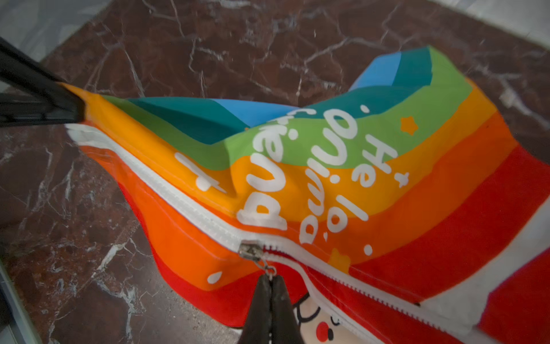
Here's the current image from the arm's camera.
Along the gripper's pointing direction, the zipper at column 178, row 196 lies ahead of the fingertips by 27 millimeters.
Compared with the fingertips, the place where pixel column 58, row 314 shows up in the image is lower.
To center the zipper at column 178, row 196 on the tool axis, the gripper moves 47 millimeters left and 30 millimeters up.
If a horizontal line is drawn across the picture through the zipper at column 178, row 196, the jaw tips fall below it.
